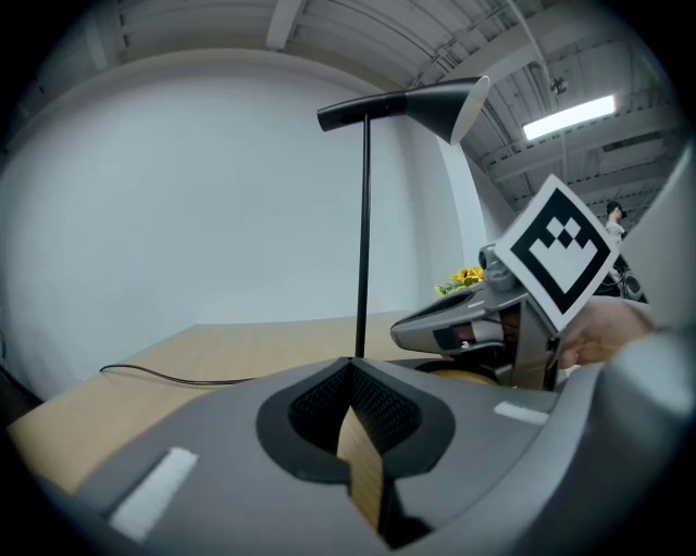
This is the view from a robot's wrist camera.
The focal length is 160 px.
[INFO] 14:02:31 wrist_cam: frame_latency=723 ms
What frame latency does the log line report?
The log line reports a frame latency of 723 ms.
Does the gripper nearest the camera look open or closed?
It looks closed or nearly closed, with its tips close together at the far end.
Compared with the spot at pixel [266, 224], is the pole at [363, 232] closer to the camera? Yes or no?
yes
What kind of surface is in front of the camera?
It is a light wood-coloured tabletop.
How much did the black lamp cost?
Can't tell from the photo.
